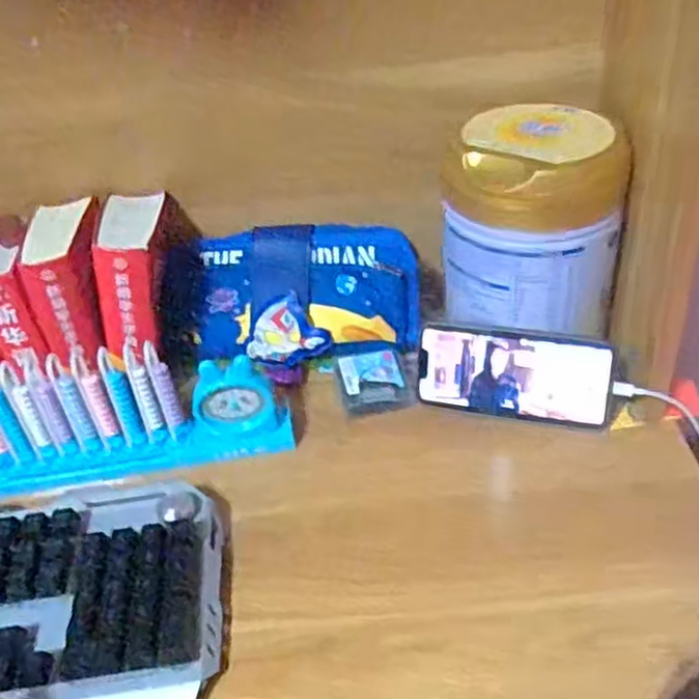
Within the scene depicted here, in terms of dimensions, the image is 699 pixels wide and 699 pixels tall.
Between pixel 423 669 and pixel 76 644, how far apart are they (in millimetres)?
202

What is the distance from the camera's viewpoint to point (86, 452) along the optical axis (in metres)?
0.577

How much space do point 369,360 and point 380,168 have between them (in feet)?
0.579

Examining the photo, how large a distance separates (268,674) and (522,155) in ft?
1.192

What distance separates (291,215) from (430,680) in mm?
421

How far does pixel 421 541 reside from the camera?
19.44 inches

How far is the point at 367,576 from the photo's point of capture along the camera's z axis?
18.71 inches

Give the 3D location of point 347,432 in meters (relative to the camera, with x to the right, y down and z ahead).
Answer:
(-0.001, 0.064, 0.570)

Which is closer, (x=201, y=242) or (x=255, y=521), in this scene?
(x=255, y=521)

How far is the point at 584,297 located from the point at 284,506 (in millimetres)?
263

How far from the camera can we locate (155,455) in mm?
571

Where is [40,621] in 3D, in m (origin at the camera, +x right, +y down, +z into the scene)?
(-0.185, 0.163, 0.446)

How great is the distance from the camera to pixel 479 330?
0.565 meters

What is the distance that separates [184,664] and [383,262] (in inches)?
13.21

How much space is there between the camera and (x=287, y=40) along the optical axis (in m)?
0.609

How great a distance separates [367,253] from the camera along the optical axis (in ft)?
2.018

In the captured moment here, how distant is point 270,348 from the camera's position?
62.5cm

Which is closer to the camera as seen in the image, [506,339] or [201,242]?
[506,339]

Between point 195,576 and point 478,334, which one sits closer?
point 195,576

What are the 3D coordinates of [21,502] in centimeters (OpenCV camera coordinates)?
(-24.3, 11.3, 55.1)

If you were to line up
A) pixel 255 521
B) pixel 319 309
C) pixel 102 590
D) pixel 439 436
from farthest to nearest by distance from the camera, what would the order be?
pixel 319 309
pixel 439 436
pixel 255 521
pixel 102 590

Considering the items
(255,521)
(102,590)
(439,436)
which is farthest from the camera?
(439,436)

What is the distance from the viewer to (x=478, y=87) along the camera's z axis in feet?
2.012
